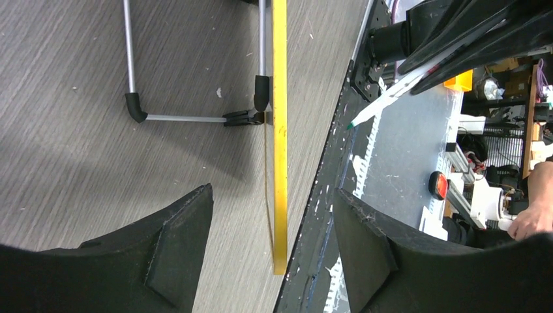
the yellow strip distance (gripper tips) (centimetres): 3.2
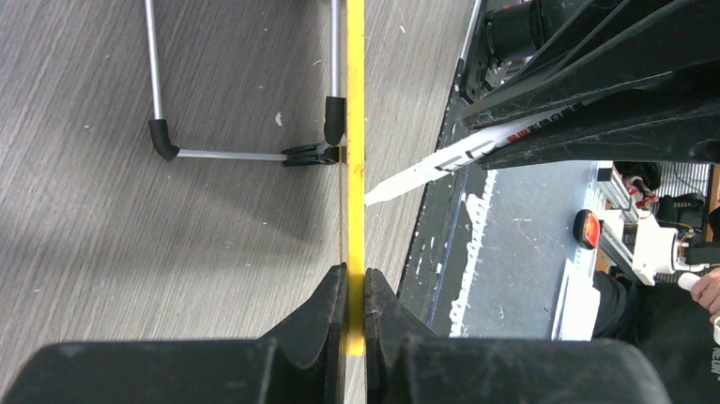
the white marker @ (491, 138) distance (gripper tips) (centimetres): 7.5
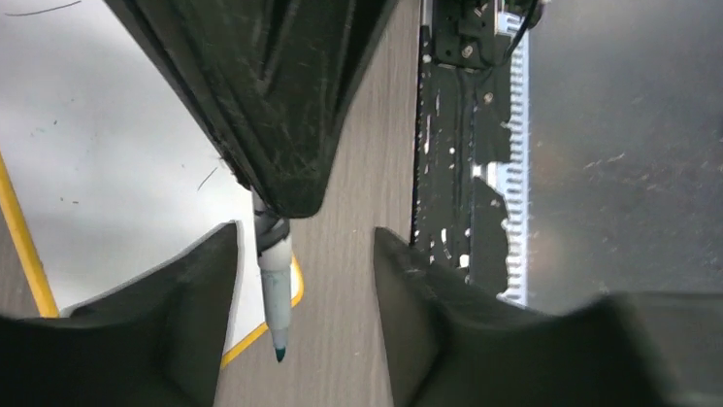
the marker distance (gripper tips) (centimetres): 3.9
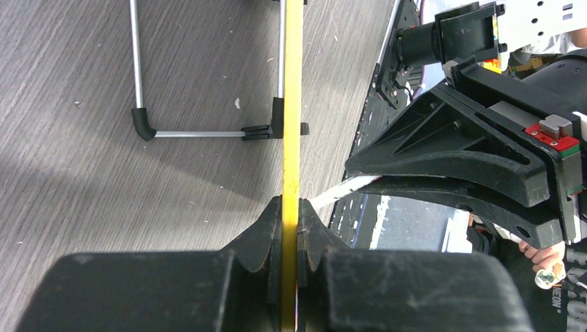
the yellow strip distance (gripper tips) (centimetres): 4.6
